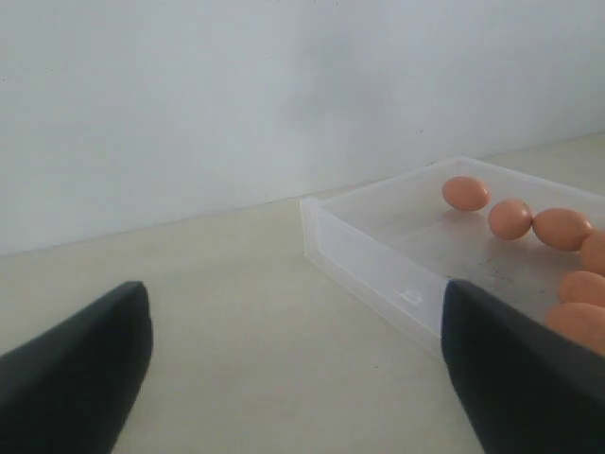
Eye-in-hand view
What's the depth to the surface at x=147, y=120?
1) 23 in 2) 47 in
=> 1) 23 in
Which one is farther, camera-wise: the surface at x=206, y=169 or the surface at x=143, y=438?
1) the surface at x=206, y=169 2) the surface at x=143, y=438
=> 1) the surface at x=206, y=169
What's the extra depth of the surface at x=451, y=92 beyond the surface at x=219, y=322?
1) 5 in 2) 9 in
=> 2) 9 in
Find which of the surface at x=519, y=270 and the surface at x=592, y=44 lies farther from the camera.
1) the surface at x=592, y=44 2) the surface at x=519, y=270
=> 1) the surface at x=592, y=44
